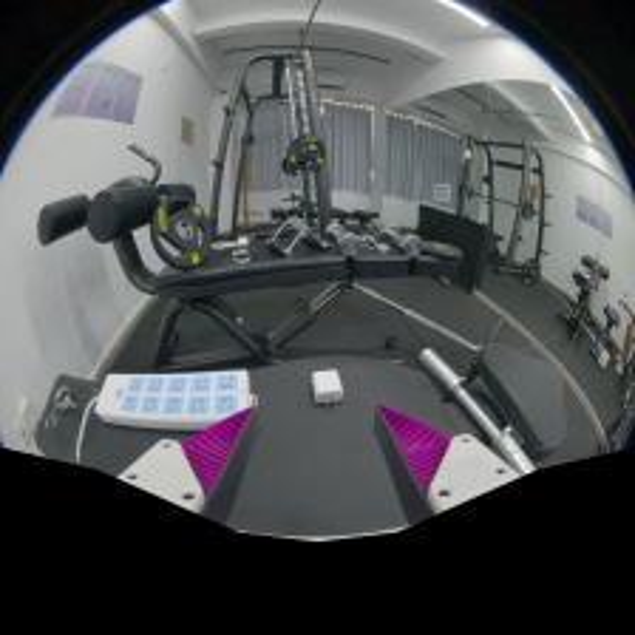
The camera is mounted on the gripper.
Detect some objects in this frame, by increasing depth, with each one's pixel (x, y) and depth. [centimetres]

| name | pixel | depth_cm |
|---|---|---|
| white power strip | [185, 401] | 32.7 |
| white power adapter | [327, 384] | 37.6 |
| black weight bench | [321, 262] | 76.5 |
| gray curtain | [347, 131] | 350.4 |
| gray curtain | [418, 157] | 388.6 |

